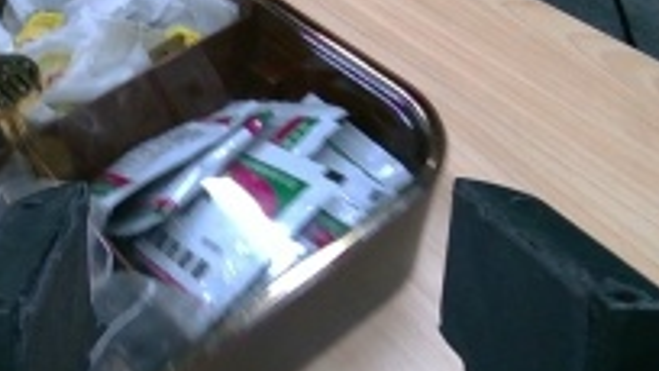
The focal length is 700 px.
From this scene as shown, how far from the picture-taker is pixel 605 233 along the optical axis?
31.8cm

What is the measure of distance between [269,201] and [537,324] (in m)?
0.18

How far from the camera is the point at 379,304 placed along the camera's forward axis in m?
0.28

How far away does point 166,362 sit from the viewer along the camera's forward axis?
200mm

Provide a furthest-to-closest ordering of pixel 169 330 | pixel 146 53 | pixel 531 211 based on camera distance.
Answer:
pixel 146 53, pixel 169 330, pixel 531 211

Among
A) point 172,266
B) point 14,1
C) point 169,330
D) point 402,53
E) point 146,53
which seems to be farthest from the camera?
point 402,53

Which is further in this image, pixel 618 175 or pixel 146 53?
pixel 618 175

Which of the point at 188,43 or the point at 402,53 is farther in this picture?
the point at 402,53

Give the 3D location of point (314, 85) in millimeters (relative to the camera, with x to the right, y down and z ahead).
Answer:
(-7, -44, 312)

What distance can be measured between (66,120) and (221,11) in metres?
0.10

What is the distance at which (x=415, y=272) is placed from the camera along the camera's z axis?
0.30 meters

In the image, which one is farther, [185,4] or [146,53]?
[185,4]

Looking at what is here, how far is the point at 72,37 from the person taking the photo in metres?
0.30

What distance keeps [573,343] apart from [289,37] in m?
0.25

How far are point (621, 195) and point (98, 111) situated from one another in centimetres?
23.0

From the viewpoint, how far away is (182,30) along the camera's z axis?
33.1 cm

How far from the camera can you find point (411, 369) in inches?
10.70

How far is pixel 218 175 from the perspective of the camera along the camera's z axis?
0.27m

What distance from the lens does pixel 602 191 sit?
1.093 feet

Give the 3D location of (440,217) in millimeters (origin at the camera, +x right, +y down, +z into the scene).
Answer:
(47, 14, 318)

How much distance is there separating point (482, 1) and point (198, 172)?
229 millimetres

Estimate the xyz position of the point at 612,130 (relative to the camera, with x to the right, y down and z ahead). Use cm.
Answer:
(13.1, -2.6, 35.8)

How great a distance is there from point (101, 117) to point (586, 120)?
22.9 centimetres
